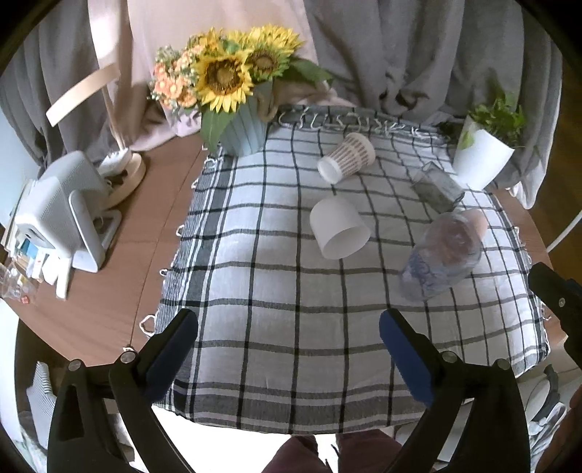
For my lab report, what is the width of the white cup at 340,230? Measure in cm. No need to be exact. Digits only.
6
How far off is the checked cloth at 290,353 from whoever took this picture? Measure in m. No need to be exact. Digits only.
0.24
